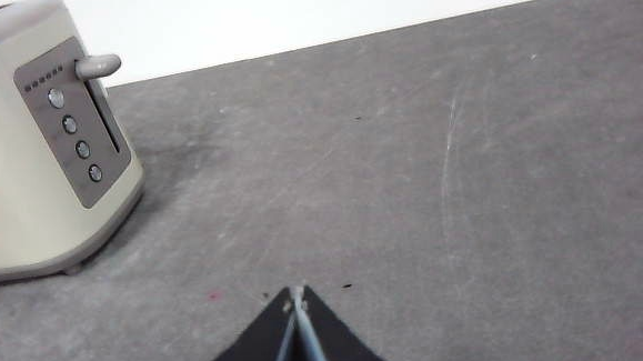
- are the fingers sitting to the right of the lever? Reply YES or NO.
- YES
- On the screen, to get to the toaster, which vertical direction does the button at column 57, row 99 need to take?
- down
- Which side of the image should the toaster move toward to become horizontally centred?
- right
- Which way should someone move the button so it appears centred left-to-right in the photo, with the camera unchanged?
- right
